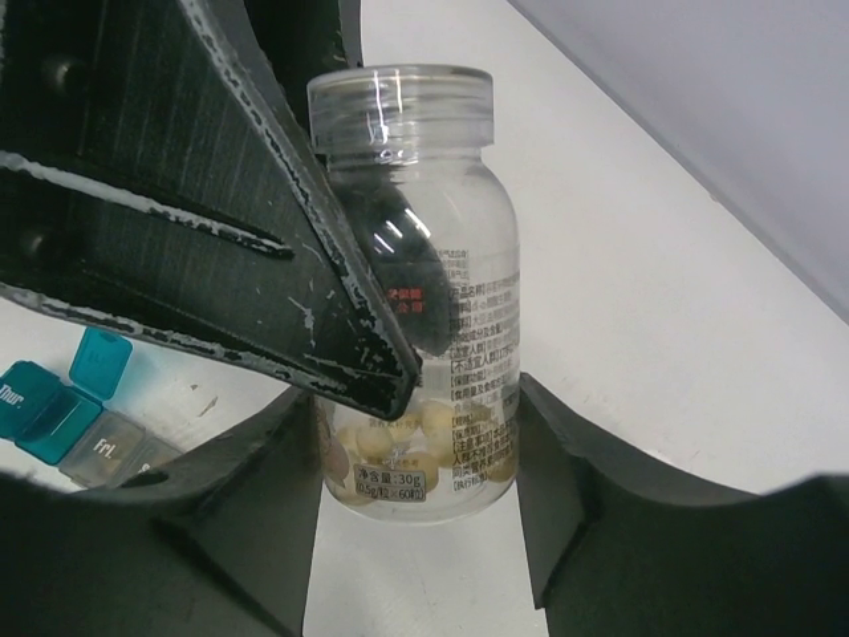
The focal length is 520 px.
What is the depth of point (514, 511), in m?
0.326
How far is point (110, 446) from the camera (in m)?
0.278
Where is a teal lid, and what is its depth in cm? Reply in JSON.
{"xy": [104, 352], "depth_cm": 28.1}
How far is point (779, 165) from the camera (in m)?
0.456
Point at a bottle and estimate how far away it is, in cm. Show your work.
Pixel: (402, 133)
Edge pixels: (410, 65), (421, 521)
Span in pixels = √((421 - 410)² + (521 - 65)²) = 456 px
Actual span ≈ 9.4 cm
Distance = focal length · actual span / span in pixels = 520 · 9.4 / 456 = 10.7 cm
